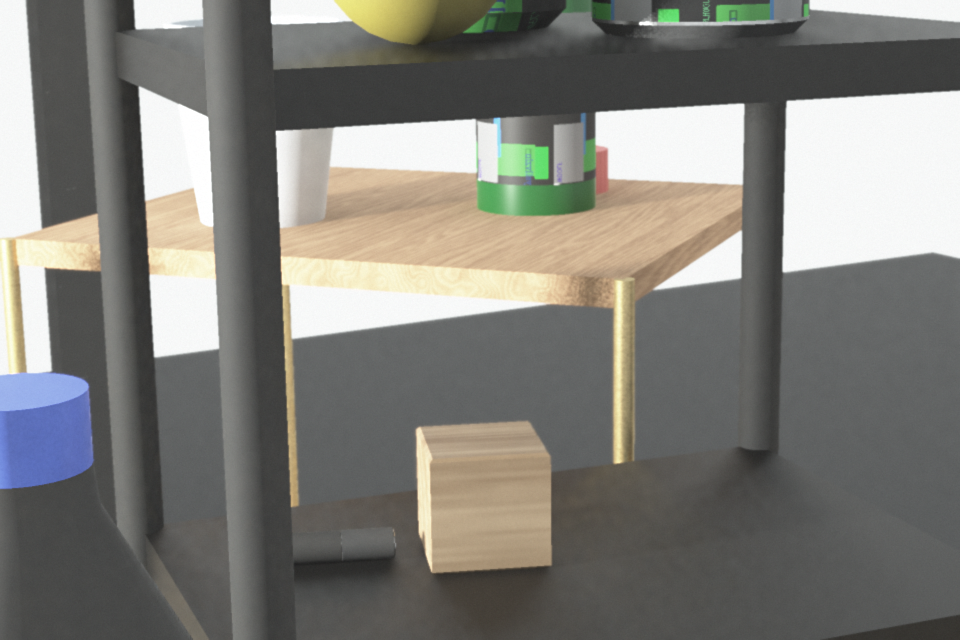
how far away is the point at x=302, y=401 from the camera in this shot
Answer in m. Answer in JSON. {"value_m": 4.813}
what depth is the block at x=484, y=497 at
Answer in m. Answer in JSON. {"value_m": 0.586}
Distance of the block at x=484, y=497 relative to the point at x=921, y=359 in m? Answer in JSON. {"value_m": 4.745}
